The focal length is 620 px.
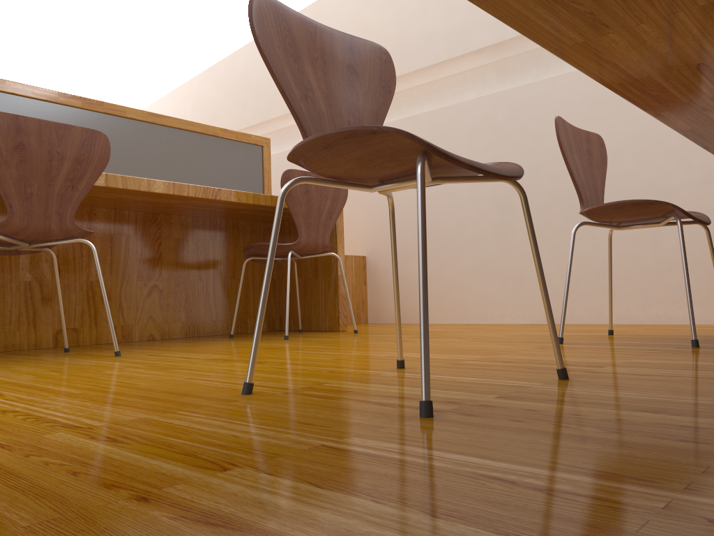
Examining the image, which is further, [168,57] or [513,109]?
[168,57]

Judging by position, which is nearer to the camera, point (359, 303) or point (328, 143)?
point (328, 143)

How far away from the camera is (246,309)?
3073 mm

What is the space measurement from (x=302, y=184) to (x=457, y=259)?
1.18 meters

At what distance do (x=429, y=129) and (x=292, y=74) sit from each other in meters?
2.52

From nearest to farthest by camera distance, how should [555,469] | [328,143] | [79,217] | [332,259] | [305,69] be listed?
[555,469] < [328,143] < [305,69] < [79,217] < [332,259]

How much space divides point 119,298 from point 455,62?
7.25 feet

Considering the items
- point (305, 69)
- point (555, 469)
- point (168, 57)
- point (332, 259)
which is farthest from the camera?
point (168, 57)

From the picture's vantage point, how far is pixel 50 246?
6.77 feet

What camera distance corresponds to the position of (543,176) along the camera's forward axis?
3.06 m

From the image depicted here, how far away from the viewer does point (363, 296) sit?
3.79 meters

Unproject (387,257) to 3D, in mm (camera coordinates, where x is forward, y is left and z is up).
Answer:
(3714, -182, 61)

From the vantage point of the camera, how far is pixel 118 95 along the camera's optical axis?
20.6 ft

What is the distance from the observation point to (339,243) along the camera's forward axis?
2946 millimetres

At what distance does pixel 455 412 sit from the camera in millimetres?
801

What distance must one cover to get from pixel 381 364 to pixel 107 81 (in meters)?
6.08

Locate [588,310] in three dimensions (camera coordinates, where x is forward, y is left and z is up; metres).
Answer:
(2.90, -1.08, -0.20)

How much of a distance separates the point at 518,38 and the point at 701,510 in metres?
3.14

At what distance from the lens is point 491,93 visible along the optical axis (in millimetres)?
3259

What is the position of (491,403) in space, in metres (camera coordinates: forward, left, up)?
(0.85, -0.19, -0.19)

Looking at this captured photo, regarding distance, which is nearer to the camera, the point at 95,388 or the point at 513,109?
the point at 95,388

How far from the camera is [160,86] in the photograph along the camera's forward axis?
5725mm

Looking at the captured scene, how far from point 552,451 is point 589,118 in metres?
2.64
